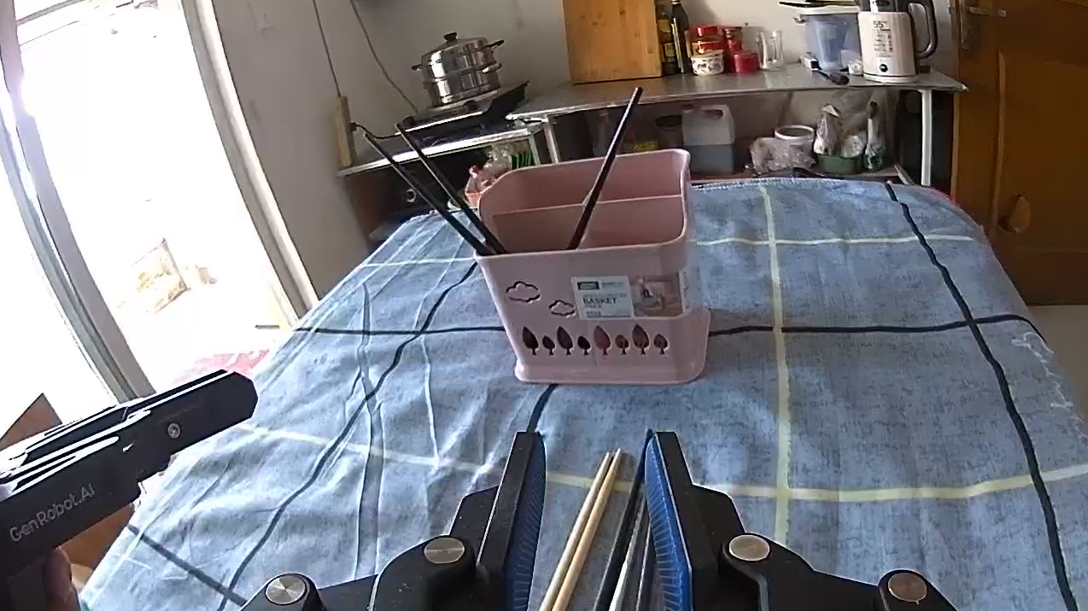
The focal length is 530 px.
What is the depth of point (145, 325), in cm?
285.2
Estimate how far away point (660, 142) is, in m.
1.62
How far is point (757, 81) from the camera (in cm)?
125.7
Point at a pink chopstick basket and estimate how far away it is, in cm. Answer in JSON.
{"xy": [611, 309], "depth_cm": 35.6}
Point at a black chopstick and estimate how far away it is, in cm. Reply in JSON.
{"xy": [582, 224], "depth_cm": 34.1}
